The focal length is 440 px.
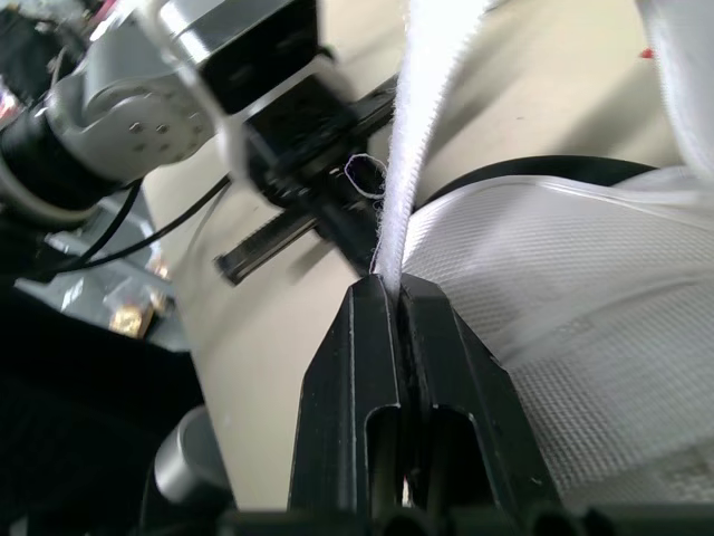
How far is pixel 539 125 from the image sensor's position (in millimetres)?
202

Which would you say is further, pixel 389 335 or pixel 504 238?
pixel 504 238

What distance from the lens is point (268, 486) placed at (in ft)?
0.642

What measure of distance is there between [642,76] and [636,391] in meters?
0.168

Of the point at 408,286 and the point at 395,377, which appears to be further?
the point at 408,286

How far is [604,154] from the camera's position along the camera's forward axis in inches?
6.98

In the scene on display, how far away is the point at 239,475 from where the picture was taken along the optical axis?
8.18 inches

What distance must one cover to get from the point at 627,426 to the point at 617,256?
41mm

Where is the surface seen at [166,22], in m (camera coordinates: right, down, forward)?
(-0.059, -0.076, 0.132)

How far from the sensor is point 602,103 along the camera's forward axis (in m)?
0.189

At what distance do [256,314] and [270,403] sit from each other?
57 mm

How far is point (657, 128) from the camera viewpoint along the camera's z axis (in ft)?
0.555

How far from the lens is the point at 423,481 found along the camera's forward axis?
0.210 ft

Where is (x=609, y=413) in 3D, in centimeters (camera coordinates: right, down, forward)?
(4.3, 2.5, 7.4)

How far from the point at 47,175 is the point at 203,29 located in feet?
0.465

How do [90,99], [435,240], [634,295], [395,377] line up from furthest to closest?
[90,99], [435,240], [634,295], [395,377]

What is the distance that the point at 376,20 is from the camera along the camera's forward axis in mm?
323
